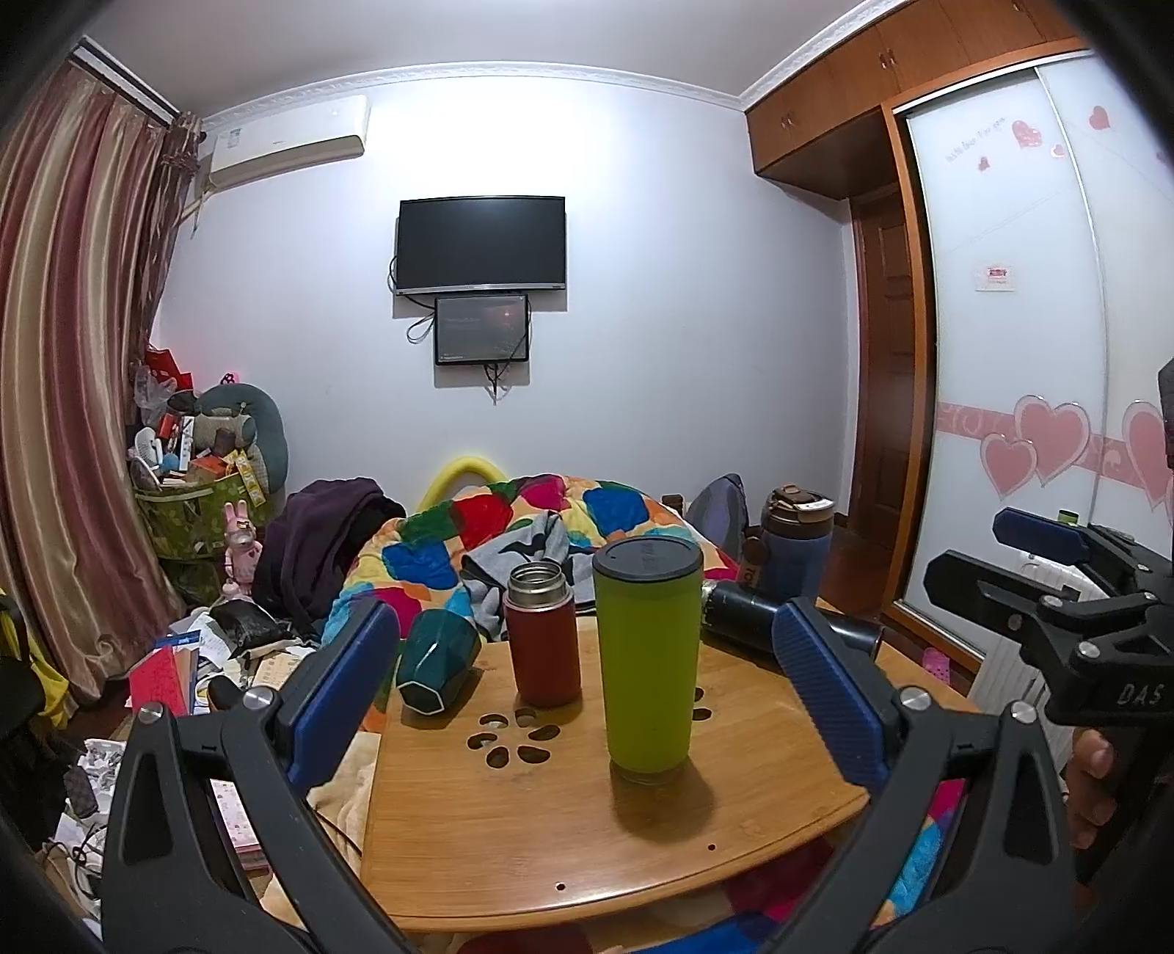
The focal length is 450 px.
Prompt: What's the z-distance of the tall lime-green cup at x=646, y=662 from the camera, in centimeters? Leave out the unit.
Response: 24.7

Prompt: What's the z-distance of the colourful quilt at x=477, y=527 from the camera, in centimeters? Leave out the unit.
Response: 98.9

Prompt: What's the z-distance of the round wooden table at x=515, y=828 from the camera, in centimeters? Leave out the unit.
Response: 23.7

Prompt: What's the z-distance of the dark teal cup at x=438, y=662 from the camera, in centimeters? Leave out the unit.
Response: 36.1

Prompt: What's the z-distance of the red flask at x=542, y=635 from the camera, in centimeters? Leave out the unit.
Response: 35.3

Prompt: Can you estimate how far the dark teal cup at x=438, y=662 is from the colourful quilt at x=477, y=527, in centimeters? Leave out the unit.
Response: 64.0

